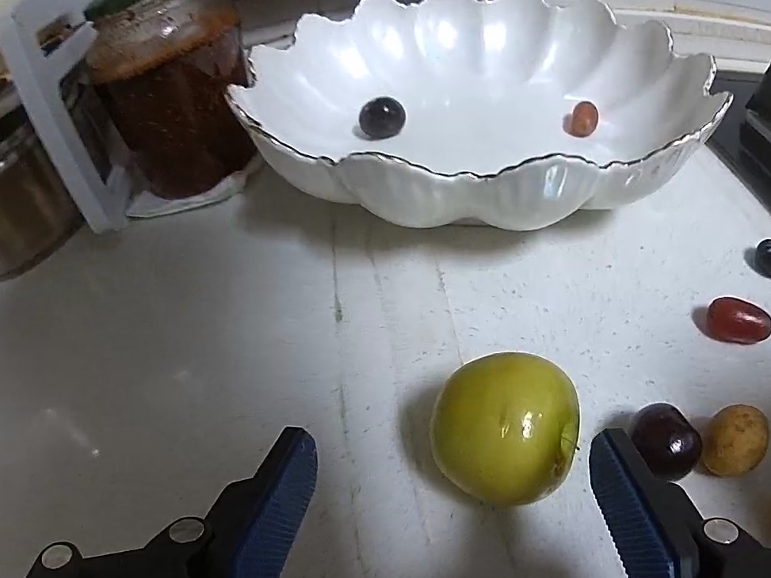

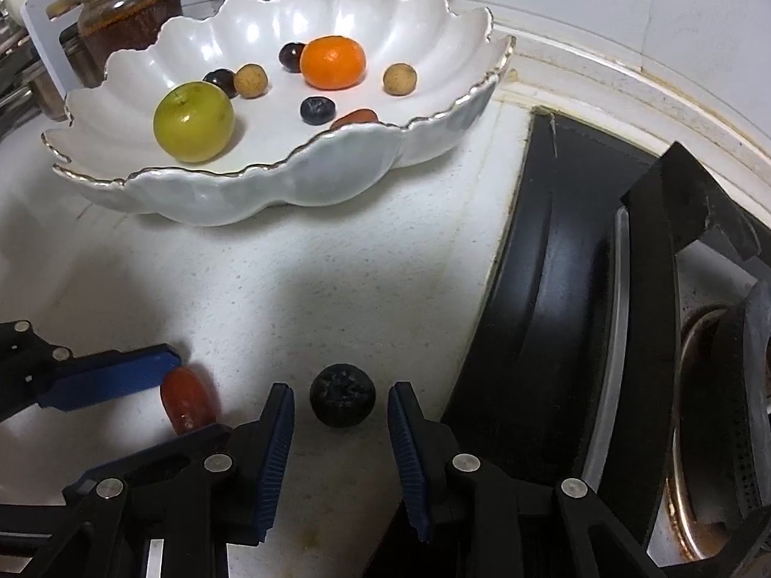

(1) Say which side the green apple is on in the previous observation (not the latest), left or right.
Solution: Right.
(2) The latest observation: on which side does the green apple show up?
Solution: Left.
